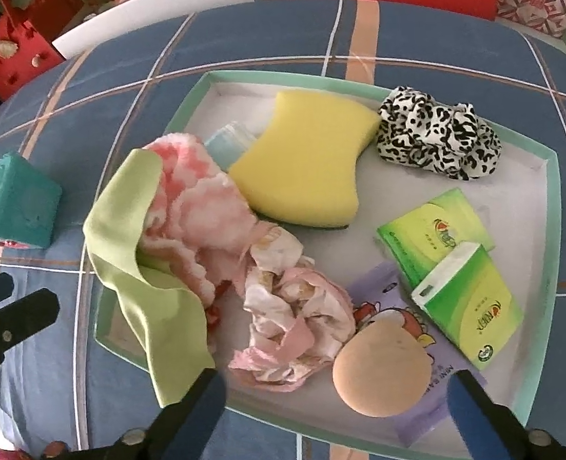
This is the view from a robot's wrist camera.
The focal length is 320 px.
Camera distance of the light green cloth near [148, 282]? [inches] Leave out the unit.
5.9
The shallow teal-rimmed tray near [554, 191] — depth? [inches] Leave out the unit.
6.5
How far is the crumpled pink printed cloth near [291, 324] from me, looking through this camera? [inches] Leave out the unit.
6.0
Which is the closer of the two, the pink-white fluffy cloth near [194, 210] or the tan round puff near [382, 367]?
tan round puff
